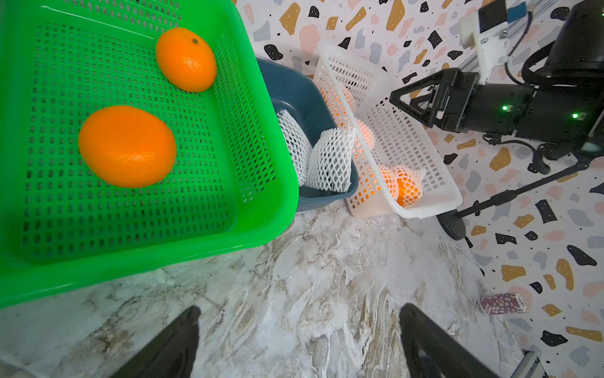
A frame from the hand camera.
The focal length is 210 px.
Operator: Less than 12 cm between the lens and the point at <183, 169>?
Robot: no
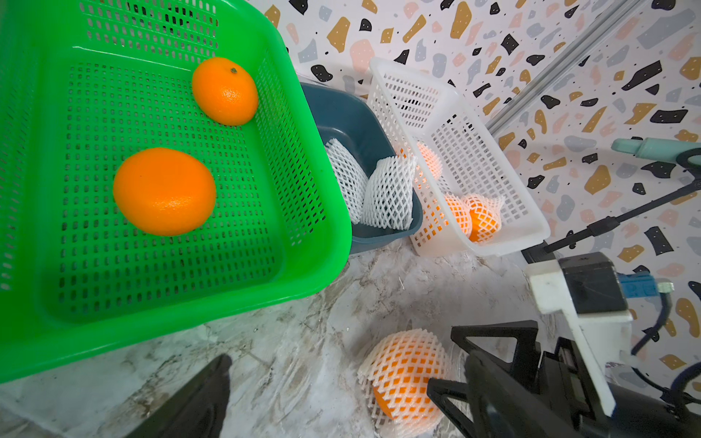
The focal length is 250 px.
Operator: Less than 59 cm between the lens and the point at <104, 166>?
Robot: yes
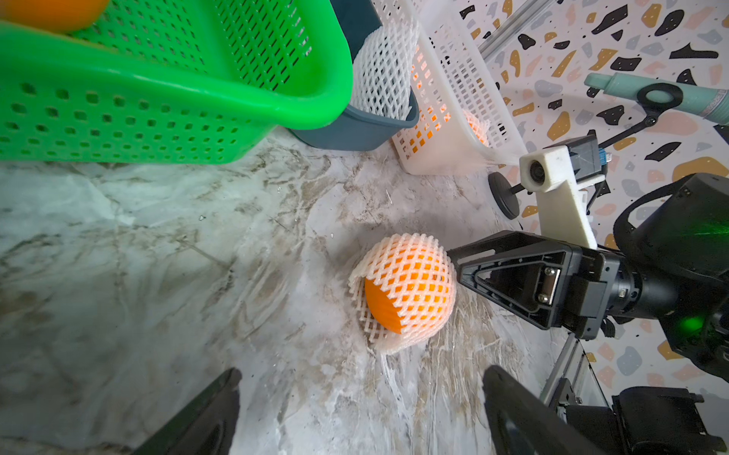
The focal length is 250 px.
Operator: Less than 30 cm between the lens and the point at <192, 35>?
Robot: yes
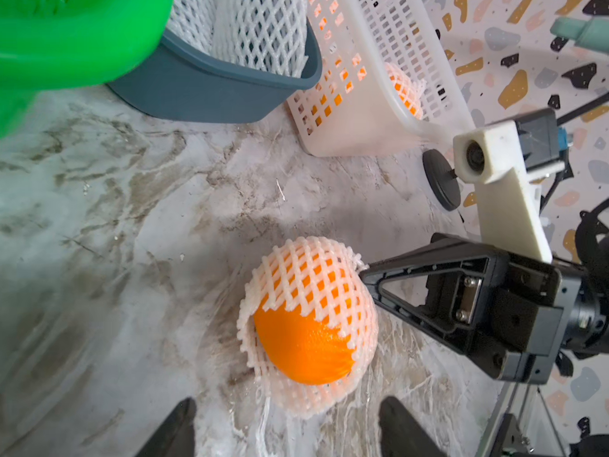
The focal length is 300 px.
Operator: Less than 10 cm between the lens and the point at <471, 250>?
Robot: no
